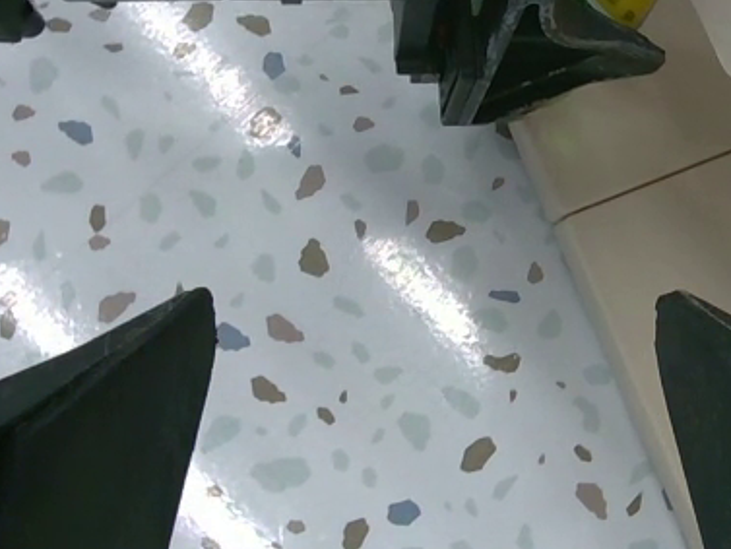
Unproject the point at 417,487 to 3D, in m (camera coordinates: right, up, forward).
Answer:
(0.027, -0.105, 0.383)

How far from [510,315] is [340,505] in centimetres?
12.6

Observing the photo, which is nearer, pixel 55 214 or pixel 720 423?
pixel 720 423

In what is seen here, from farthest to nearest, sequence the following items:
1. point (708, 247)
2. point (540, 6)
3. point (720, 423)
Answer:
point (708, 247) → point (540, 6) → point (720, 423)

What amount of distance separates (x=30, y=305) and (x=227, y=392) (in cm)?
10.8

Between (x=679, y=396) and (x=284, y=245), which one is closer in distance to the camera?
(x=679, y=396)

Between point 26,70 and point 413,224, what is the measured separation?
0.220 m

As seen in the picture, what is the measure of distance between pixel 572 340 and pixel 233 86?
22.4 centimetres

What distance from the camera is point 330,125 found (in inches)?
16.03

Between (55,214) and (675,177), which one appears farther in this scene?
(55,214)

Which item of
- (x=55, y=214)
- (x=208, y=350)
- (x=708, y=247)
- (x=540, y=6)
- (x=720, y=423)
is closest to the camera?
(x=720, y=423)

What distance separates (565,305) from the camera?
0.393m

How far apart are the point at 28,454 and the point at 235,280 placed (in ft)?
1.017

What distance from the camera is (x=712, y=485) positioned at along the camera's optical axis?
0.116 meters

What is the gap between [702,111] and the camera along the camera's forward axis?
379mm

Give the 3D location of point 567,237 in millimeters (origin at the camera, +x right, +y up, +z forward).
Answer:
(101, 18, 375)

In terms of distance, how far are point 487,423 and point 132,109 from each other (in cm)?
24.6

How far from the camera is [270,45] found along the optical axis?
0.413 m

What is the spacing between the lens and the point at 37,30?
0.251m

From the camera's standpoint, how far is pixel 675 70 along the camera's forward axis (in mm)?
382

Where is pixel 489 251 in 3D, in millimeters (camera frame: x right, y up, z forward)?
(65, 12, 397)

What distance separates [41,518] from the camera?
92mm

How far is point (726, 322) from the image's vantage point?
11.6 centimetres
